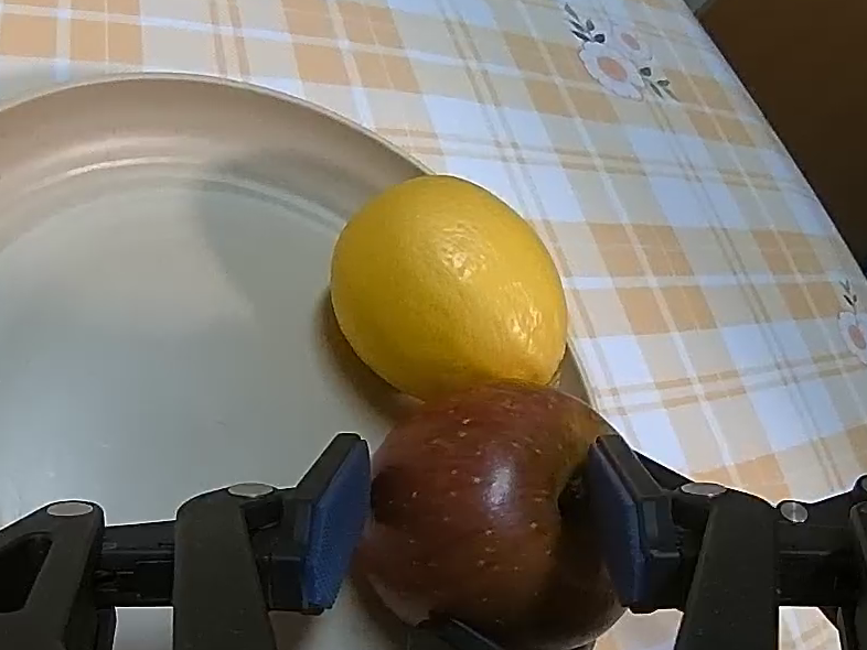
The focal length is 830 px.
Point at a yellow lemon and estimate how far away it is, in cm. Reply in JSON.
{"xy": [445, 286], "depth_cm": 18.8}
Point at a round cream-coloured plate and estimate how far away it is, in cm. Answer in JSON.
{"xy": [83, 302], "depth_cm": 18.4}
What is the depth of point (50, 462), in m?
0.161
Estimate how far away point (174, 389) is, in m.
0.187
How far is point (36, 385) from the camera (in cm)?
16.8
